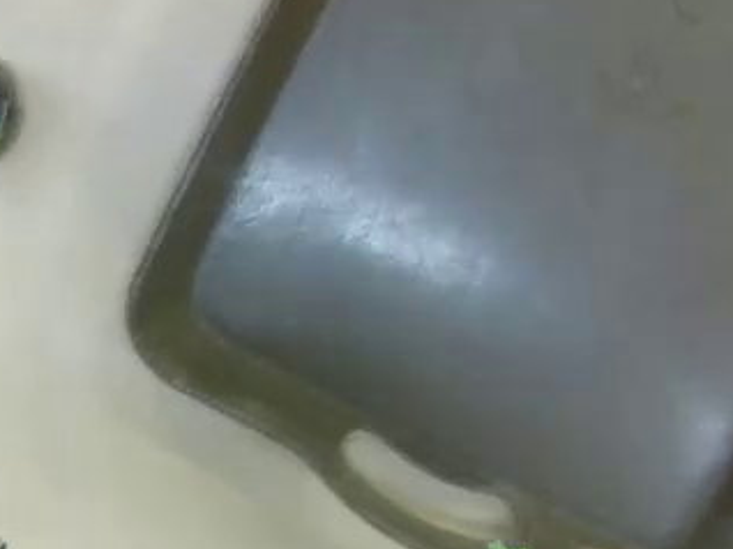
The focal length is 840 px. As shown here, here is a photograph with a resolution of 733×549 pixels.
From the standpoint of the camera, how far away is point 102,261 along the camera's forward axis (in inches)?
12.71

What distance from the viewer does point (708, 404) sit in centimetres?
34.9

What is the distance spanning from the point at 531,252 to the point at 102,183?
17.4 cm

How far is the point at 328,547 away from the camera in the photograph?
34.2 cm

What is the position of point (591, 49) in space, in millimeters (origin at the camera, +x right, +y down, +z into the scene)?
(95, -93, 332)

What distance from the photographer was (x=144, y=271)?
0.298m

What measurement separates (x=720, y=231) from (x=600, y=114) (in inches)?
2.90

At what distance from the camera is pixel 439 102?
328mm

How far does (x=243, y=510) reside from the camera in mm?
338

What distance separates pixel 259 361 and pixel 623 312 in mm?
153

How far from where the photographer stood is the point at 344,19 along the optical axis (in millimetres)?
322

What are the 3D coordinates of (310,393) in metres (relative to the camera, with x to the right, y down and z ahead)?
(-0.022, 0.047, 0.333)

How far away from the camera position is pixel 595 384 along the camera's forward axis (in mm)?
343

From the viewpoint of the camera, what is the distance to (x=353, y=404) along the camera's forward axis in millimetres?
335

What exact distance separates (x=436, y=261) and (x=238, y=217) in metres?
0.080

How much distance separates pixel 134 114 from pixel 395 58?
0.345 ft

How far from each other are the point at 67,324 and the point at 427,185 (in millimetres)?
155

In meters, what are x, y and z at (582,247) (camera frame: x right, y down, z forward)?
(0.089, -0.012, 0.338)
